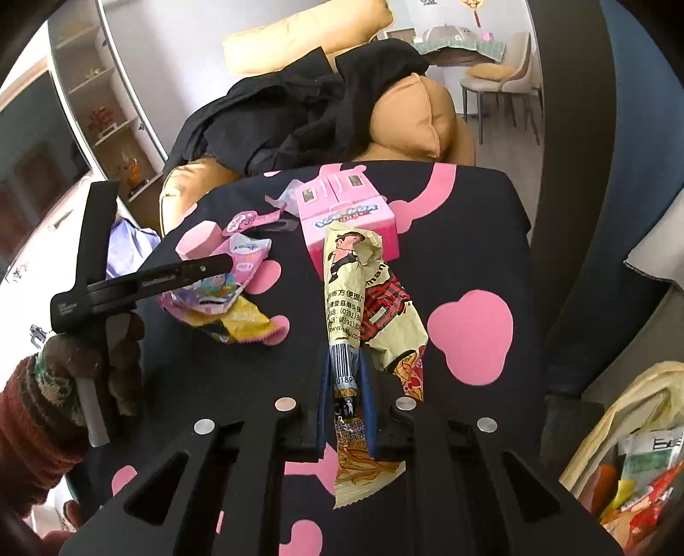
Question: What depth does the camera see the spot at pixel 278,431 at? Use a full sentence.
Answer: The range from the camera to the spot at pixel 278,431 is 67 mm.

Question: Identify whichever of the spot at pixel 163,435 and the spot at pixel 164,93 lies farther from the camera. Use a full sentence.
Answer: For the spot at pixel 163,435 versus the spot at pixel 164,93, the deeper object is the spot at pixel 164,93.

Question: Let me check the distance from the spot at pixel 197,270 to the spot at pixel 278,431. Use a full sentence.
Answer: As the crow flies, the spot at pixel 197,270 to the spot at pixel 278,431 is 172 mm.

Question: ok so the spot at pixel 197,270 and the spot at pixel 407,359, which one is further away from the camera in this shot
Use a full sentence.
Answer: For the spot at pixel 197,270 versus the spot at pixel 407,359, the deeper object is the spot at pixel 197,270.

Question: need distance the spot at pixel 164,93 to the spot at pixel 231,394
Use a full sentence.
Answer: The segment joining the spot at pixel 164,93 and the spot at pixel 231,394 has a length of 2337 mm.

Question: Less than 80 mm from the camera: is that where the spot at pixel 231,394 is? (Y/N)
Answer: N

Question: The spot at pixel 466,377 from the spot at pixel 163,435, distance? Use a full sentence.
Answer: From the spot at pixel 466,377 to the spot at pixel 163,435 it is 239 mm.

